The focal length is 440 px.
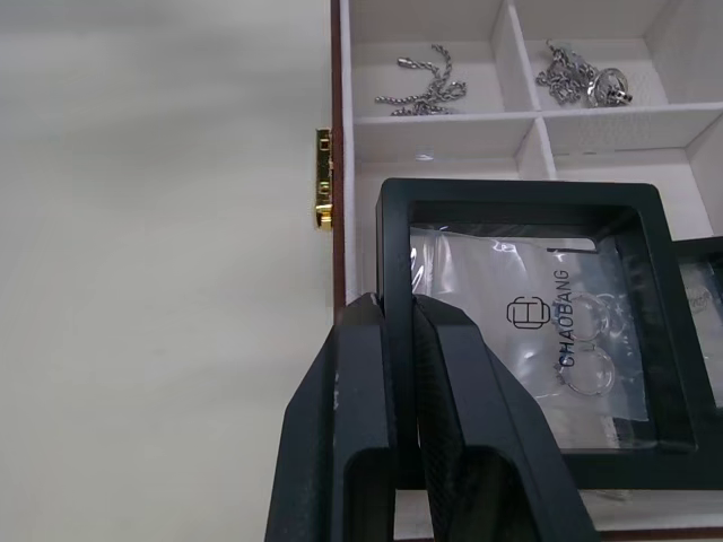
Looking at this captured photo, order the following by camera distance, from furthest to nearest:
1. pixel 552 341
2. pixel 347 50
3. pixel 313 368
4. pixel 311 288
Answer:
pixel 311 288
pixel 347 50
pixel 552 341
pixel 313 368

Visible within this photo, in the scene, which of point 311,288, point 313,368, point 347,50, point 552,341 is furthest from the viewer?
point 311,288

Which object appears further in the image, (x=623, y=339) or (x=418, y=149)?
(x=418, y=149)

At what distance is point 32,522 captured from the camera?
6.02 inches

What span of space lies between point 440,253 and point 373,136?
0.091m

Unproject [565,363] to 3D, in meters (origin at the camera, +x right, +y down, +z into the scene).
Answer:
(0.047, 0.022, 0.101)

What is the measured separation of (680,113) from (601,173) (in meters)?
0.036

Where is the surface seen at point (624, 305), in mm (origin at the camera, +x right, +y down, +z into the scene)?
(64, 9, 106)

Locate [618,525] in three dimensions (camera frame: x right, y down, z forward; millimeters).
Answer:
(63, 62, 106)

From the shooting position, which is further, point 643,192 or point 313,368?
point 643,192

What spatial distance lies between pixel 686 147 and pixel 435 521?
20.6cm

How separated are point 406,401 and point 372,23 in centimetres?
18.9

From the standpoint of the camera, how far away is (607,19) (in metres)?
0.207

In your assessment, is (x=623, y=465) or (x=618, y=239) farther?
(x=618, y=239)

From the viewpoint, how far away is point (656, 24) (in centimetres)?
20.7

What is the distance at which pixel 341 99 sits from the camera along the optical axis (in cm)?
15.2

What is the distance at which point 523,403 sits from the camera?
6.6 centimetres

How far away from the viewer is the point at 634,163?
0.645 ft

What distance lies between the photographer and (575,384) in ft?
0.328

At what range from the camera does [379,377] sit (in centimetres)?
6.8

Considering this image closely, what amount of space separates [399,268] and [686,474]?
0.070m

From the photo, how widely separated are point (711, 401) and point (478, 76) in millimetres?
175

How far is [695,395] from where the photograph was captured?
91 millimetres
